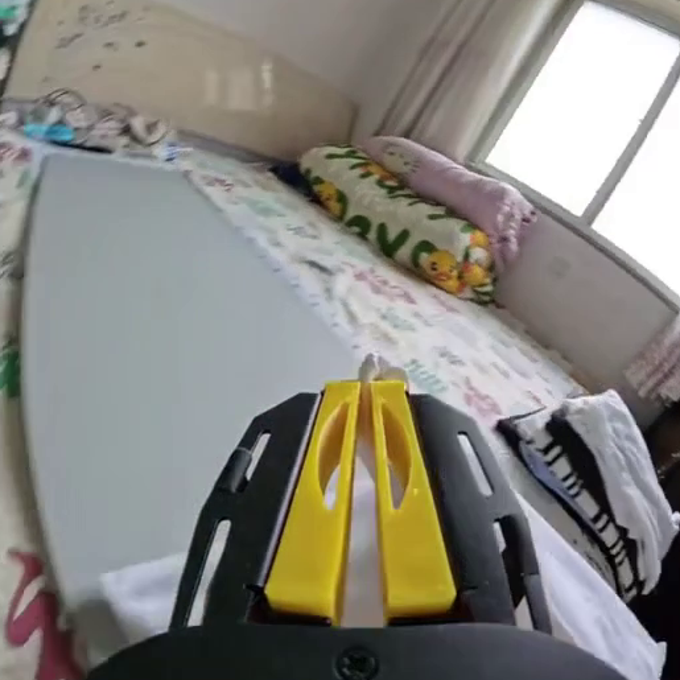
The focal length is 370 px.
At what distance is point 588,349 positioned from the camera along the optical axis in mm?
2367

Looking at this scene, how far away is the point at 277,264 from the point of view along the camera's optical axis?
1.250 metres

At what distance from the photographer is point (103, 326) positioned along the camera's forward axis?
2.013 ft

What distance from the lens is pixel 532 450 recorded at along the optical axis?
89.4 centimetres

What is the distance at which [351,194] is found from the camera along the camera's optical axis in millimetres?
2380

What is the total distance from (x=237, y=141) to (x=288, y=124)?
20.70 inches

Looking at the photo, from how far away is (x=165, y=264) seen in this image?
2.960ft

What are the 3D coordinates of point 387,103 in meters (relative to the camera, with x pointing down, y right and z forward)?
(-2.234, 0.409, 3.103)

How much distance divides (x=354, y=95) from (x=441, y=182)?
1782 millimetres

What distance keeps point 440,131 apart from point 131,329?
3013 millimetres

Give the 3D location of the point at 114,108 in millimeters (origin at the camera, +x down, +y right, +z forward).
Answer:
(-1441, -1403, 1816)

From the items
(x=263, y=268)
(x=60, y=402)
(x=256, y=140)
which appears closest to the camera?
(x=60, y=402)

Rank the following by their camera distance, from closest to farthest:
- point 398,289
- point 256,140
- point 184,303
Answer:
point 184,303 → point 398,289 → point 256,140

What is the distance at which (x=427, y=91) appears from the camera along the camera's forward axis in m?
2.788

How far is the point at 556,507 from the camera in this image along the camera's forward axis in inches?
31.05

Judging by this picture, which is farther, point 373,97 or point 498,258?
point 373,97

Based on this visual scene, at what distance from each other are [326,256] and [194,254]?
26.78 inches

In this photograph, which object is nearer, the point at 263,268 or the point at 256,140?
the point at 263,268

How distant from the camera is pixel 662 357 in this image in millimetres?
1837

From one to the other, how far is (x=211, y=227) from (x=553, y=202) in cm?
252.3

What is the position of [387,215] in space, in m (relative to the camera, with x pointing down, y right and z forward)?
(-0.775, 0.287, 2.235)

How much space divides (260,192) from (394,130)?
65.15 inches

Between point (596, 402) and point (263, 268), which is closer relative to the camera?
point (596, 402)
